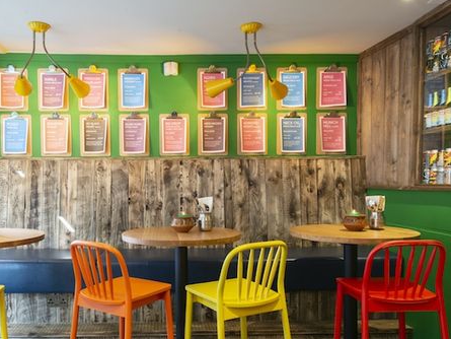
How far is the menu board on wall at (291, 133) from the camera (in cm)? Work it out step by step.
Edges: (291, 112), (291, 154)
True span: about 37.9 cm
Span in the image = 154 - 112 = 42 px
Focal length: about 370 px
Depth = focal length * true span / span in the image = 370 * 37.9 / 42 = 333.9 cm
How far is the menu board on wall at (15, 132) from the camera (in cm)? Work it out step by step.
Edges: (15, 114), (15, 155)
True span: about 37.1 cm
Span in the image = 155 - 114 = 41 px
Depth = focal length * true span / span in the image = 370 * 37.1 / 41 = 334.8 cm
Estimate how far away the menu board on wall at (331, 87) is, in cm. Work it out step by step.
Edges: (332, 65), (332, 108)
True span: about 39.1 cm
Span in the image = 108 - 65 = 43 px
Depth = focal length * true span / span in the image = 370 * 39.1 / 43 = 336.4 cm
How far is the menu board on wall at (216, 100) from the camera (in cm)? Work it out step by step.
Edges: (214, 68), (214, 110)
True span: about 38.4 cm
Span in the image = 110 - 68 = 42 px
Depth = focal length * true span / span in the image = 370 * 38.4 / 42 = 338.3 cm
